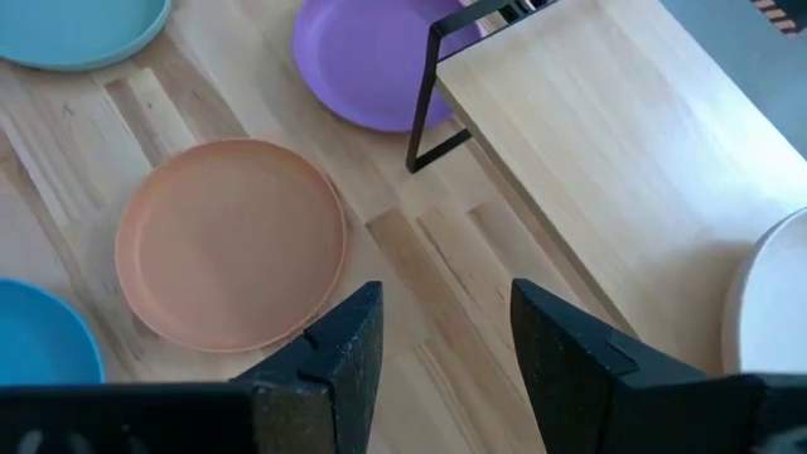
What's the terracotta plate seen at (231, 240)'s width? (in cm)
~18.8 centimetres
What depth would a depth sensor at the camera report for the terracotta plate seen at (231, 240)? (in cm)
~36.3 centimetres
